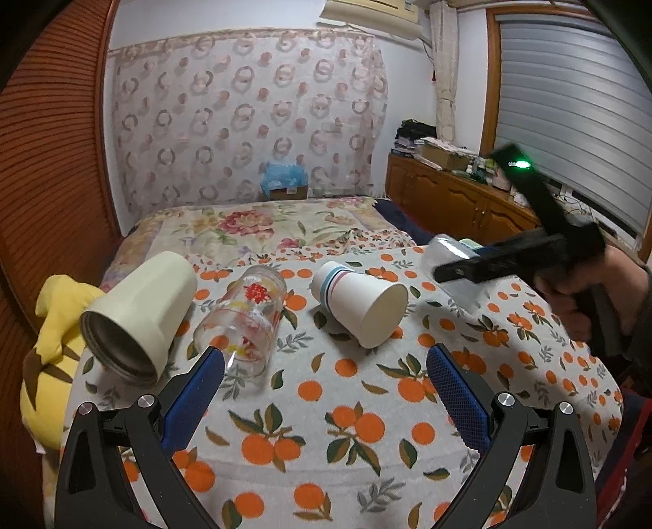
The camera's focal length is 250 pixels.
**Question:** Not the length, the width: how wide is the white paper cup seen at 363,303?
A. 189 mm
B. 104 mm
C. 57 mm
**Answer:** C.

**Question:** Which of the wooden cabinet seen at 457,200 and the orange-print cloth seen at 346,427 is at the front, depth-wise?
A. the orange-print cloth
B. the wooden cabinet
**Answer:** A.

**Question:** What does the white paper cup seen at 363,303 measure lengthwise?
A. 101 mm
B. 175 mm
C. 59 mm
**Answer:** A.

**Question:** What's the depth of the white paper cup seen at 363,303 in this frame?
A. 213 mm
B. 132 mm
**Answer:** A.

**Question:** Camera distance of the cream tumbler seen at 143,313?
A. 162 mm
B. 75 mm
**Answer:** A.

